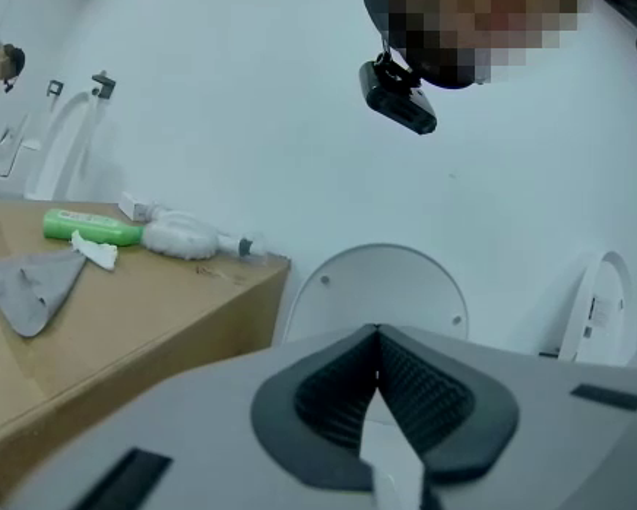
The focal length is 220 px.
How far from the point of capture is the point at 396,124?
0.528m

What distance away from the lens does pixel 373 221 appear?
59.3cm

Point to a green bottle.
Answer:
(91, 228)

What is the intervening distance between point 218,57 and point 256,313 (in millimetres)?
888

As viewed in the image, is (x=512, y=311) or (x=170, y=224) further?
(x=512, y=311)

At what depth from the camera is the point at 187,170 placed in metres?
0.707

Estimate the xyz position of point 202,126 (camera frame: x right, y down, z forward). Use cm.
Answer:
(-42.5, -42.3, 67.0)

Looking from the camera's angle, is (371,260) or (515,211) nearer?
(371,260)

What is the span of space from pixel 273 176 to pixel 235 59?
487 mm

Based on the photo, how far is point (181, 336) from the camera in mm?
273

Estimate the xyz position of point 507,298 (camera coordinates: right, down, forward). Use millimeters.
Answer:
(586, 167, 544)

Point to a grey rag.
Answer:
(32, 287)

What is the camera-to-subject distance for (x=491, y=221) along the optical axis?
1.689 ft

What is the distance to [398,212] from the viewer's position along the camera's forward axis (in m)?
0.573

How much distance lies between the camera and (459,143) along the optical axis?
0.495m

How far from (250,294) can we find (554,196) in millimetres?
930

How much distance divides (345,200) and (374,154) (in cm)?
15.9

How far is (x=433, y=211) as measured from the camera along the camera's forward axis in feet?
1.806

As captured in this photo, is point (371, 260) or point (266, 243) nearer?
point (371, 260)
